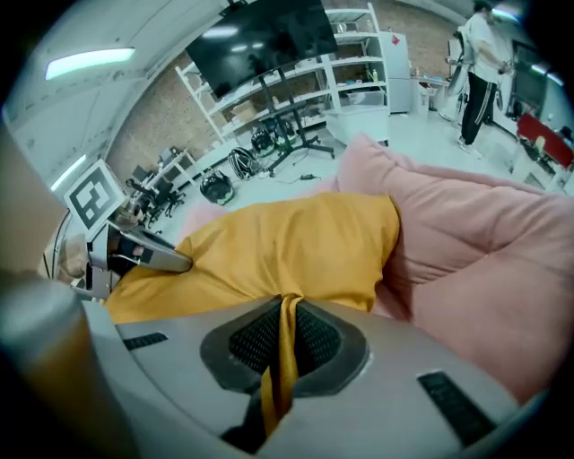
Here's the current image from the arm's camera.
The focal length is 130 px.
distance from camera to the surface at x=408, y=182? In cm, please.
16.6 centimeters
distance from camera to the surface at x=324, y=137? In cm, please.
167.2 centimeters
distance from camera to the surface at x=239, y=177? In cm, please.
181.2 centimeters
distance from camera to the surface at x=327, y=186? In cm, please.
41.5 centimeters
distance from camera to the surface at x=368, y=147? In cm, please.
24.6 centimeters
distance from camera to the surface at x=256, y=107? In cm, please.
186.6 centimeters
